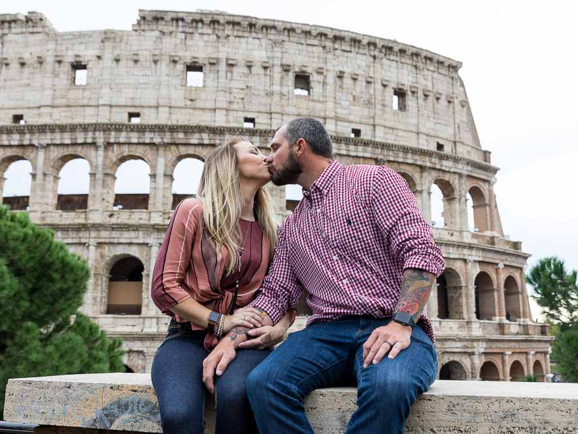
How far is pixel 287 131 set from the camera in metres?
3.02

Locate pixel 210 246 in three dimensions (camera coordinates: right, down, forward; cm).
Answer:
(-43, 16, 290)

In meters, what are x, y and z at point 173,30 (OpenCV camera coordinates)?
(-4.57, -7.38, 21.17)

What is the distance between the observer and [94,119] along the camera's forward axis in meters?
20.3

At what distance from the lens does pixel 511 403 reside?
210 cm

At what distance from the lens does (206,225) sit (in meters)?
2.91

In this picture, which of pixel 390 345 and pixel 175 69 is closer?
pixel 390 345

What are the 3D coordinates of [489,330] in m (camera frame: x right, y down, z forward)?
(8.21, 4.63, 21.71)

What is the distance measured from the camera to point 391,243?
2600mm

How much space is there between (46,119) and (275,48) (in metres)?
9.33

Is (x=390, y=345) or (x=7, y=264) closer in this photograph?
(x=390, y=345)

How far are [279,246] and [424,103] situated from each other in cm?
2212

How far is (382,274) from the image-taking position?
104 inches

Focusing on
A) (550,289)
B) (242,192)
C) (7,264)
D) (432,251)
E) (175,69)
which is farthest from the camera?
(175,69)

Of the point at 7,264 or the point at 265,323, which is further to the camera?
the point at 7,264

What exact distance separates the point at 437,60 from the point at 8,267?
20.8 metres

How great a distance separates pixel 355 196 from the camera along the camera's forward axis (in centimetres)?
276

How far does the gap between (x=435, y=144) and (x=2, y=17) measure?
61.2 ft

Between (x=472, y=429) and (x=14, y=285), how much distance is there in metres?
8.14

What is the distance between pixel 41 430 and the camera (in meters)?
2.71

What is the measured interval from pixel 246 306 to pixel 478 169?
23.3m

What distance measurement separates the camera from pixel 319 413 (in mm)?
2341

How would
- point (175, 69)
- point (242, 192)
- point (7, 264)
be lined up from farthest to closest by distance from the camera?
point (175, 69) > point (7, 264) > point (242, 192)
